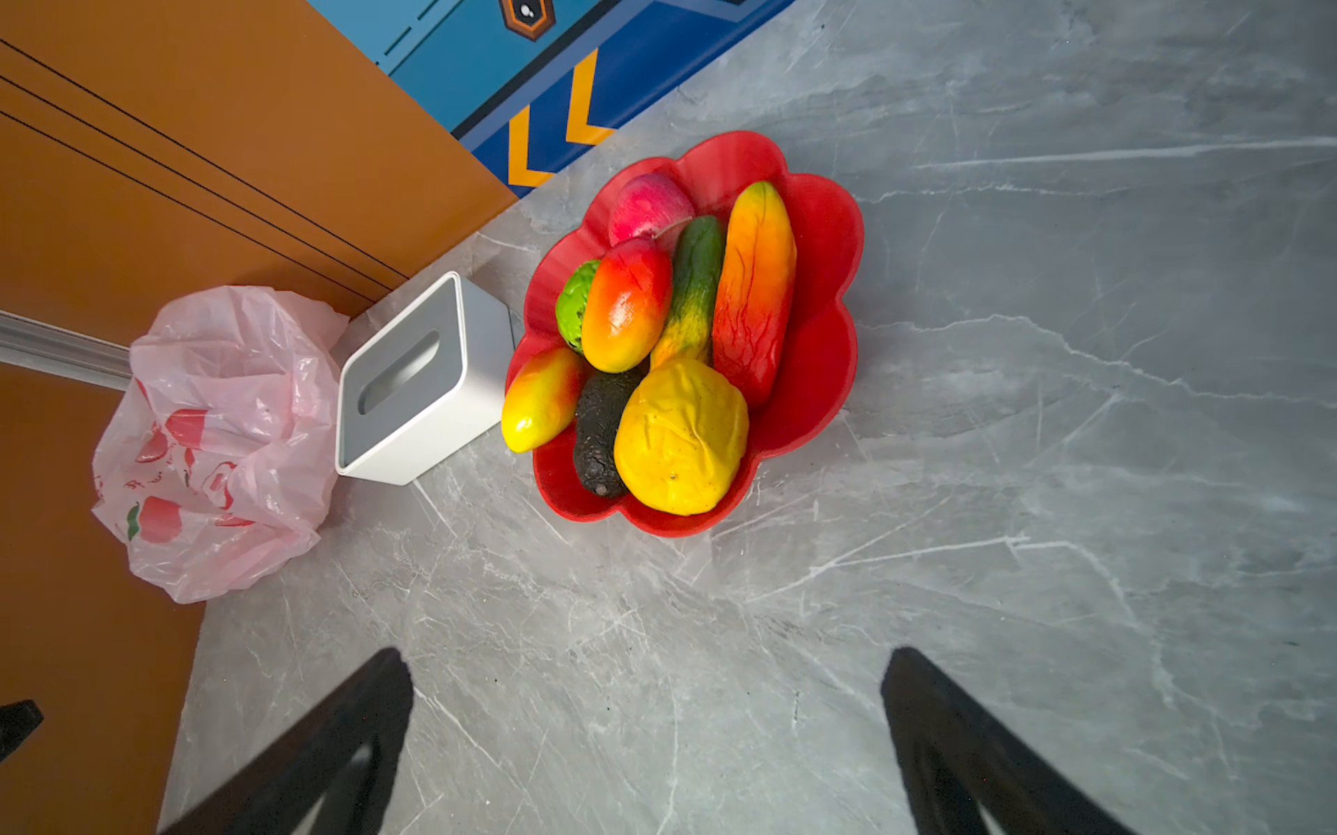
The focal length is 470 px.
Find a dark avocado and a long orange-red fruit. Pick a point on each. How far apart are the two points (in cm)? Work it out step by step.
Dark avocado: pixel (606, 395), depth ≈ 29.7 cm
Long orange-red fruit: pixel (754, 300), depth ≈ 26.5 cm
Difference across the image ≈ 10.0 cm
Depth difference = 29.7 − 26.5 = 3.2 cm
Straight-line distance = √(difference across the image² + depth difference²) = √(10.0² + 3.2²) = 10.5 cm
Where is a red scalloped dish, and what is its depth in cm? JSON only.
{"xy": [731, 161], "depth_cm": 31.1}
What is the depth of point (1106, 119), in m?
0.24
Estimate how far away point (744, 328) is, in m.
0.27
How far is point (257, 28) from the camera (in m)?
0.37
